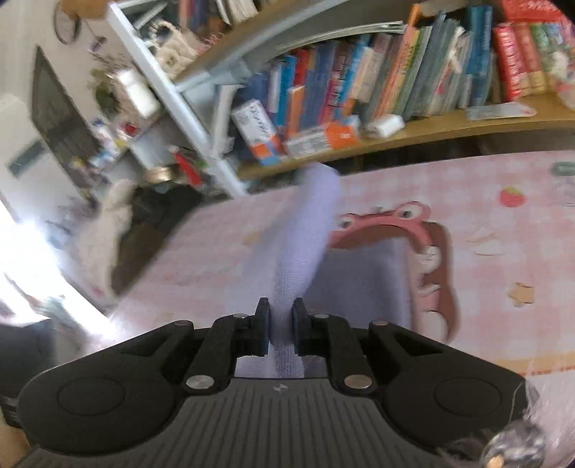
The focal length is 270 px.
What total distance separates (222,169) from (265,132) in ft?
0.451

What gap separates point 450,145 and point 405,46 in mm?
246

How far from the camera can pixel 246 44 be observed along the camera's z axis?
1.511ft

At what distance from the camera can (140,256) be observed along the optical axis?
2.034 feet

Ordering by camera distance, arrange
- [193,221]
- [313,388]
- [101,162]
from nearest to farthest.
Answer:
[313,388] < [193,221] < [101,162]

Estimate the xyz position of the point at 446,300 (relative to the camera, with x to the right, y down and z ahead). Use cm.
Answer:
(14.9, 5.2, 20.3)

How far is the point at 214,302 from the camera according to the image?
376mm

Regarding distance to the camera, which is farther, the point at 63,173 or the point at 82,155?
the point at 63,173

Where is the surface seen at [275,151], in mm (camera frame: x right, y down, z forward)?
(-8, -191, 549)

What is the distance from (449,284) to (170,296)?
17.23 inches

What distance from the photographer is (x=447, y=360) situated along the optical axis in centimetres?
5.8

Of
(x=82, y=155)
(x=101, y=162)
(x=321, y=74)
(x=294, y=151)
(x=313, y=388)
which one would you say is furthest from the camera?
(x=82, y=155)

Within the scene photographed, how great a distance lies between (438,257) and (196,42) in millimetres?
565

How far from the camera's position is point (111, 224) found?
714 millimetres

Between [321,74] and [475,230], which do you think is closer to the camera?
[475,230]

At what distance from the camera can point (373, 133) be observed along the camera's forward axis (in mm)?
417

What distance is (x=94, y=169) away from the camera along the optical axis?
42.54 inches

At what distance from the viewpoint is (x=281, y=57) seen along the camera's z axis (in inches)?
16.86

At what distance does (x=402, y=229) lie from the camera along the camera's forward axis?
29.6 cm

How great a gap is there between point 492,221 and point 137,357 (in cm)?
32.1

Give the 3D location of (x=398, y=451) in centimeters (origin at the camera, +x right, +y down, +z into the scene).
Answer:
(2.2, 3.8, 3.4)

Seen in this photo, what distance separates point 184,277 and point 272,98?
0.398 m

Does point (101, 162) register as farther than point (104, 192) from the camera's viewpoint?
No
